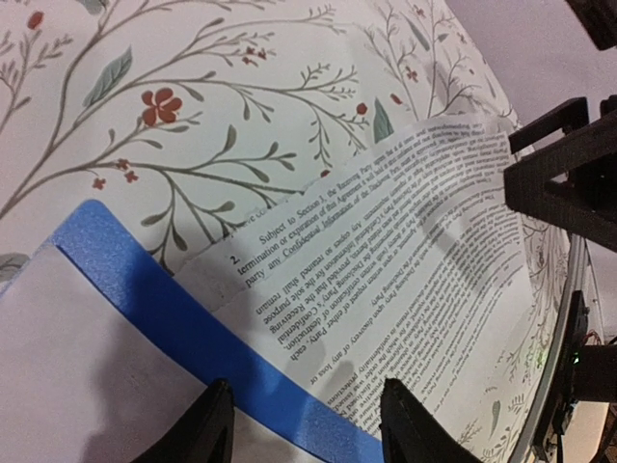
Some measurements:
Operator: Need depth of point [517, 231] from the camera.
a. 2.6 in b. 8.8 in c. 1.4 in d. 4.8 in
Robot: b
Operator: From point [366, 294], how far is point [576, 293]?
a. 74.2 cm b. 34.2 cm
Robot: b
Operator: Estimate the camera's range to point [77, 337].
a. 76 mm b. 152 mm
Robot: a
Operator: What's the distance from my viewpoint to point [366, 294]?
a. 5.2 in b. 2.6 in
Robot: a
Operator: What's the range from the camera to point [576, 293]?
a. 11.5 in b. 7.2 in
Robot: a
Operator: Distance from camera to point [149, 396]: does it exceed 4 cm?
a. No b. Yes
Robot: b
